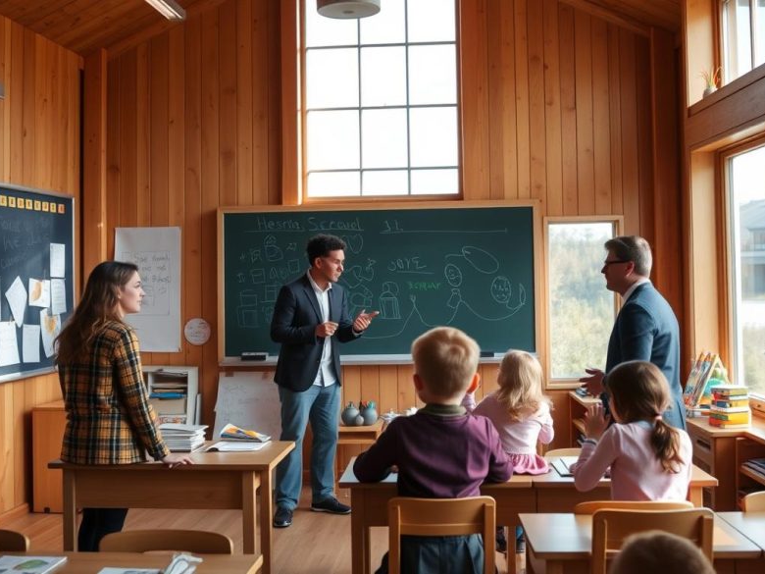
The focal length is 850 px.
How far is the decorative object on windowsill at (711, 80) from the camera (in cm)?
527.3
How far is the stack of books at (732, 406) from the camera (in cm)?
468.4
